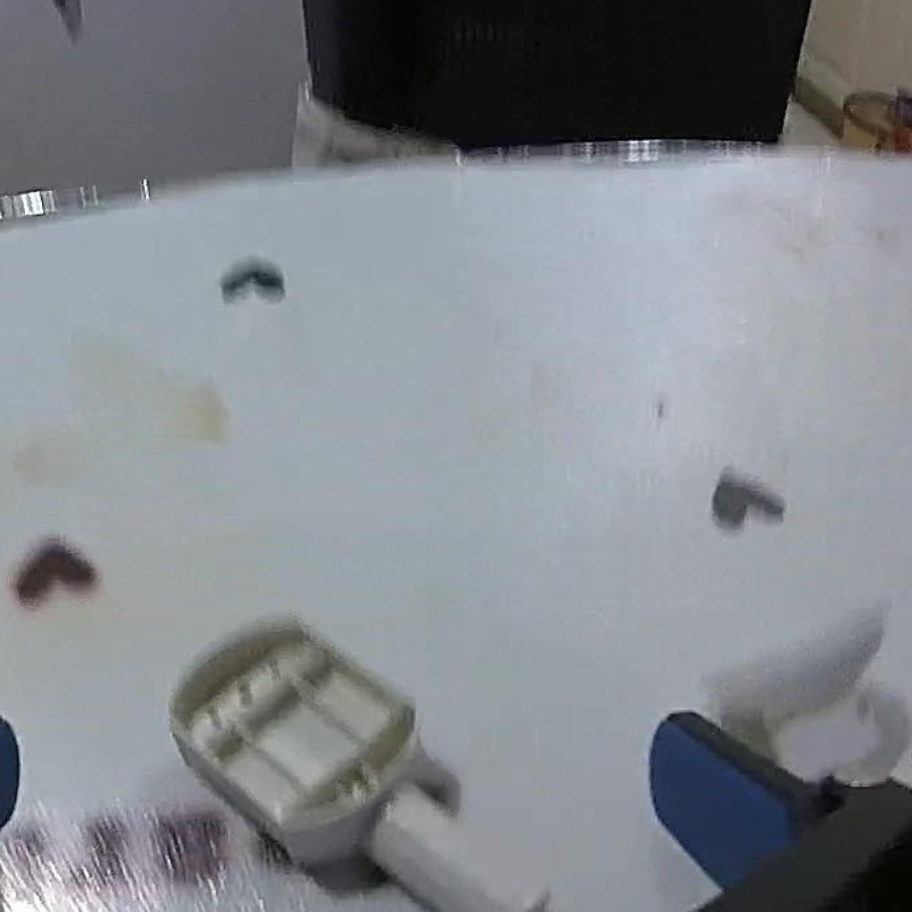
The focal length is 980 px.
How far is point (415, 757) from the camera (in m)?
0.234
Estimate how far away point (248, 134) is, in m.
1.060
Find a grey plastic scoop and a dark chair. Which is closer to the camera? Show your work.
Grey plastic scoop: pixel (321, 757), depth ≈ 23.6 cm
Dark chair: pixel (552, 20), depth ≈ 58.2 cm
Comparison: 23.6 < 58.2
Answer: grey plastic scoop
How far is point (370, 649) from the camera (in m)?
0.282
